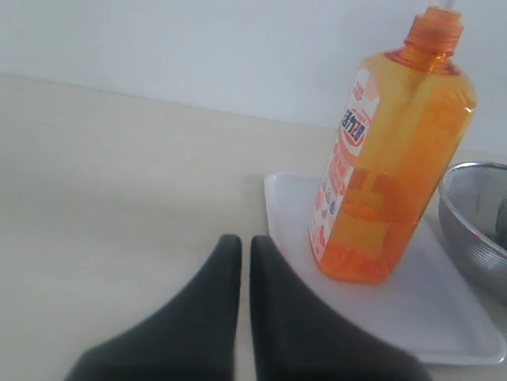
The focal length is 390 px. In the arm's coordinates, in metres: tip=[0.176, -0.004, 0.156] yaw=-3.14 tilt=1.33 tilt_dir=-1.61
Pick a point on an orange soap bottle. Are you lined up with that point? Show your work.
Orange soap bottle: at (392, 159)
Where the gripper would land if lowered vertically: below the image
Gap right in the image ≈ 0.112 m
Gap up in the image ≈ 0.168 m
Image right, in the arm's axes = (cos(yaw), sin(yaw)) = (cos(-3.14), sin(-3.14)) = (-1.000, -0.002)
Image up, in the arm's axes = (-sin(yaw), cos(yaw)) = (0.002, -1.000)
Move = gap right · image right + gap up · image up = 0.112 · (-1.000, -0.002) + 0.168 · (0.002, -1.000) = (-0.112, -0.168) m
New position = tip + move = (0.176, -0.004) + (-0.112, -0.168) = (0.064, -0.172) m
Distance to move = √((-0.112)² + (-0.168)²) = 0.202 m
Lined up (within 0.02 m)? 0.202 ≥ 0.02, so no
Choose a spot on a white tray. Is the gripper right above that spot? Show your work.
White tray: at (447, 321)
Where the gripper would land if lowered vertically: below the image
Gap right in the image ≈ 0.200 m
Gap up in the image ≈ 0.133 m
Image right, in the arm's axes = (cos(yaw), sin(yaw)) = (cos(-3.14), sin(-3.14)) = (-1.000, -0.002)
Image up, in the arm's axes = (-sin(yaw), cos(yaw)) = (0.002, -1.000)
Move = gap right · image right + gap up · image up = 0.200 · (-1.000, -0.002) + 0.133 · (0.002, -1.000) = (-0.200, -0.133) m
New position = tip + move = (0.176, -0.004) + (-0.200, -0.133) = (-0.024, -0.137) m
Distance to move = √((-0.200)² + (-0.133)²) = 0.240 m
Lined up (within 0.02 m)? 0.240 ≥ 0.02, so no
